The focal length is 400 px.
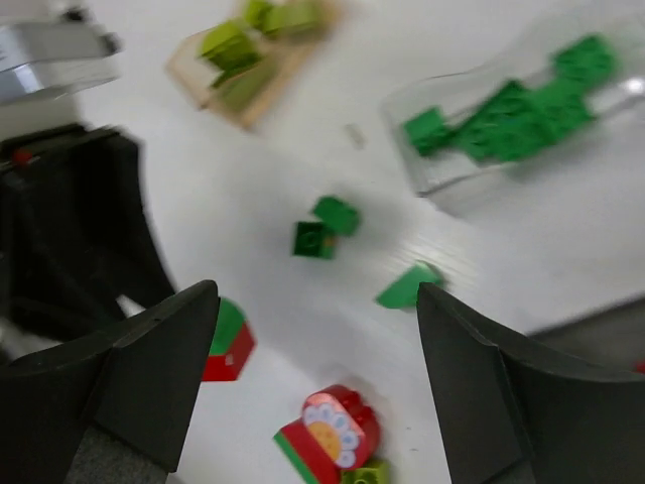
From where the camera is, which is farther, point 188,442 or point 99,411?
point 188,442

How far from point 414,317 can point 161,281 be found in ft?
0.63

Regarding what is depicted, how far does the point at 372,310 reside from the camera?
0.34m

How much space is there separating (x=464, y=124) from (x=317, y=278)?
180 millimetres

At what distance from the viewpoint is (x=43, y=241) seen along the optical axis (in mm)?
178

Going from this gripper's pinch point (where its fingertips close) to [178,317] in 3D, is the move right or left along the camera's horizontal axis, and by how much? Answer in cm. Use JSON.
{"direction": "left", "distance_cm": 3.8}

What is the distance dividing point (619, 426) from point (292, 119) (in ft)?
1.27

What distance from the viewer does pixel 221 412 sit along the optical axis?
1.273ft

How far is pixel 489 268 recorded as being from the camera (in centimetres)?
30.3

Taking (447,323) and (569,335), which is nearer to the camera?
(447,323)

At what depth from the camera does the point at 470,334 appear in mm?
92

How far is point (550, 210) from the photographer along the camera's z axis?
0.29m

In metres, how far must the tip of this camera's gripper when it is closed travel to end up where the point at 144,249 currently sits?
0.14

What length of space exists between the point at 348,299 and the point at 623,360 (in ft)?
0.66

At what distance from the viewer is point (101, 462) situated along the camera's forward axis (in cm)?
7.8

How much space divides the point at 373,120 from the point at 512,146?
5.10 inches

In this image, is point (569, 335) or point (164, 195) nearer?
point (569, 335)

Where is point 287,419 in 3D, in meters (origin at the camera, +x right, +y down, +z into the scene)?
(-0.040, 0.164, 0.357)

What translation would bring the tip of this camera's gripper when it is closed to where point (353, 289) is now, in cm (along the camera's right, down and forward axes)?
(2.5, 2.5, 19.8)

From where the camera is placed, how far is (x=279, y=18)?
0.38 metres

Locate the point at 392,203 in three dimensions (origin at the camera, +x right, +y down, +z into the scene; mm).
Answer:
(53, -31, 343)

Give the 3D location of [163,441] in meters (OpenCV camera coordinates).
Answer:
(-0.044, 0.054, 0.104)

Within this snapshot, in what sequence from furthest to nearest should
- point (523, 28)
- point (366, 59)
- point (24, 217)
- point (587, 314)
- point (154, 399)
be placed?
point (366, 59) → point (523, 28) → point (587, 314) → point (24, 217) → point (154, 399)

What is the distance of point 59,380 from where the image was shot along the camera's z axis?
65mm

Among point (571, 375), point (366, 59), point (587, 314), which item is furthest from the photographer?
point (366, 59)

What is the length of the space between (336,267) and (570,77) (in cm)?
23.1

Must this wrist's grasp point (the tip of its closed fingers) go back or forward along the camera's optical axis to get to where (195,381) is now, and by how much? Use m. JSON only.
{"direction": "back", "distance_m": 0.022}
